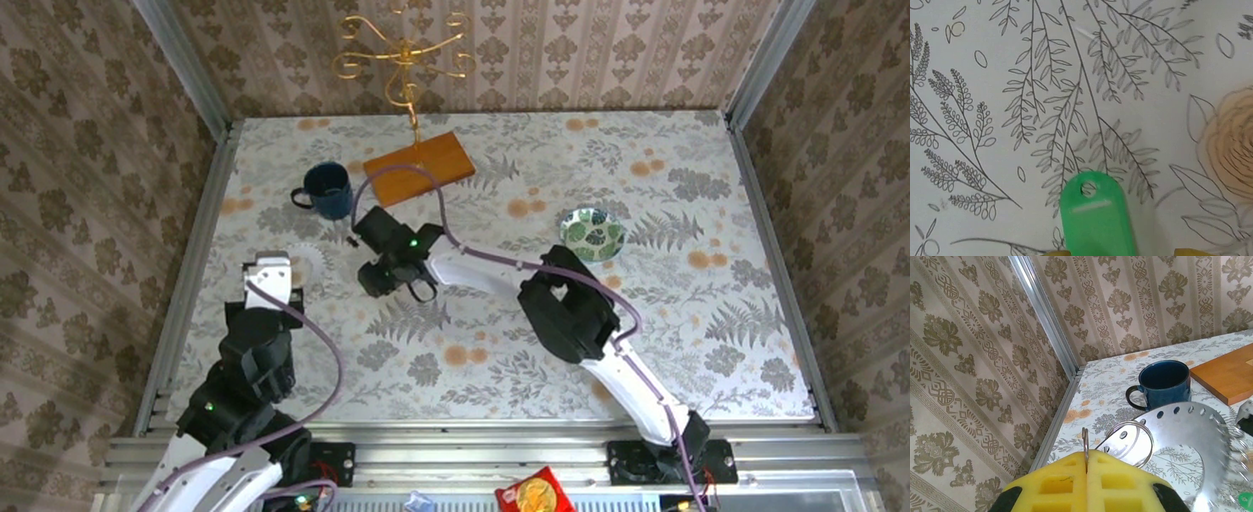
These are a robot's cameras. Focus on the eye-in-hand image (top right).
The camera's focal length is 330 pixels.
<question>How far off is the green-headed key located at (x=1098, y=233) from the surface at (x=1245, y=224)? Use millimetres.</question>
<answer>47 mm</answer>
<question>Estimate how far from the lens the green-headed key located at (x=1098, y=233) is. Use millimetres.</question>
<answer>104 mm</answer>
<question>What is the Euclidean distance between the surface at (x=1140, y=5) and the surface at (x=1056, y=160)? Use millimetres.</question>
<answer>63 mm</answer>
<question>From this vantage point, how far off is the surface at (x=1056, y=160)? Use millimetres.</question>
<answer>119 mm</answer>
<question>Need depth of the surface at (x=1038, y=161) from the camera. Use millimetres.</question>
<answer>121 mm</answer>
<question>Estimate depth: the surface at (x=1250, y=128). Use millimetres.</question>
<answer>104 mm</answer>
<question>Check if the surface at (x=1124, y=5) is closer to camera than the surface at (x=1245, y=224). (Y/N)</question>
<answer>N</answer>
